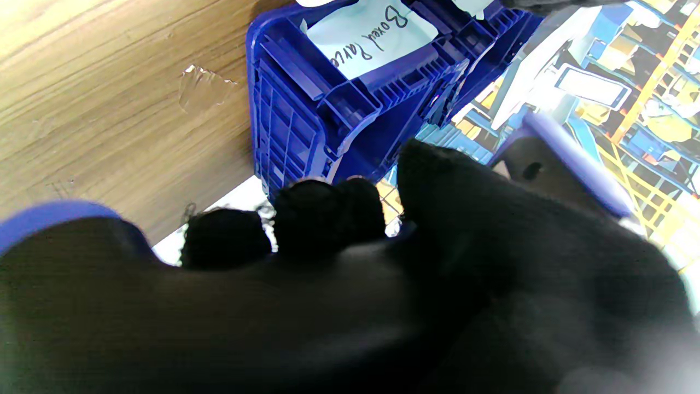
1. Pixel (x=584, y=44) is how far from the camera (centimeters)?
73.4 cm
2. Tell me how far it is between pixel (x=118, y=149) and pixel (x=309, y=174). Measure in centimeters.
18.0 cm
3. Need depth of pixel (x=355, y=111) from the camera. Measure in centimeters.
25.4 cm
